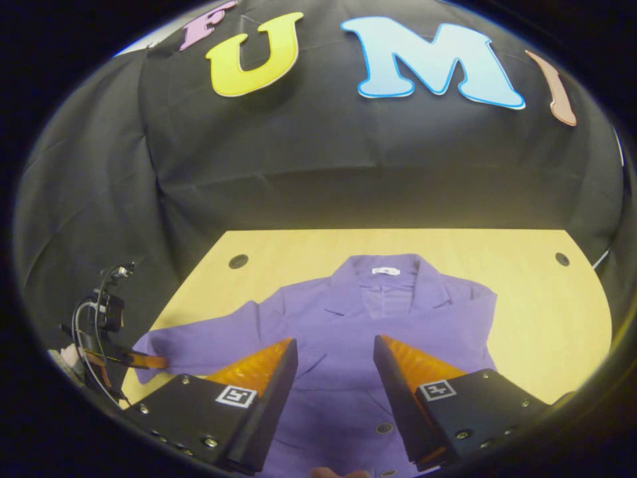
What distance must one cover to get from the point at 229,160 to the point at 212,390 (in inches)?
24.30

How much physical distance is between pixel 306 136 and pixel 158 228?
79.4 centimetres

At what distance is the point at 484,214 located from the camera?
426mm

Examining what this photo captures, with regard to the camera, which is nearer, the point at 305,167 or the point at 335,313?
the point at 335,313

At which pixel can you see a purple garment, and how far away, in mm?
[361, 332], 293 mm

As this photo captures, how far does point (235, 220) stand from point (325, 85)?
542mm

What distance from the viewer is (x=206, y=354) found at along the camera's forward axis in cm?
28.1

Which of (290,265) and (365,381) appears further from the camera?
(290,265)

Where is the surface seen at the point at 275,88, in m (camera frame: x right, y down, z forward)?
(-0.107, -0.401, 0.376)

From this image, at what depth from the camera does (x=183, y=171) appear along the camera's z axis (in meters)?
0.613

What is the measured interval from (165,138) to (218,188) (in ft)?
1.129

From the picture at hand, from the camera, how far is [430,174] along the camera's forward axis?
0.409 metres

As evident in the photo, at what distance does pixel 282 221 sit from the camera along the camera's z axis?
629mm

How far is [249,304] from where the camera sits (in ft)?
1.192

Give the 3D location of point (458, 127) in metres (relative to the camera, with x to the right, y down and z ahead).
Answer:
(0.284, -0.267, 0.312)

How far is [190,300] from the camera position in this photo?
420mm

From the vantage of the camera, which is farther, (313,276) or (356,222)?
(356,222)

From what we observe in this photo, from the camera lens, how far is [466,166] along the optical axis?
36.4 centimetres

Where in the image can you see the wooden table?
[541, 313]
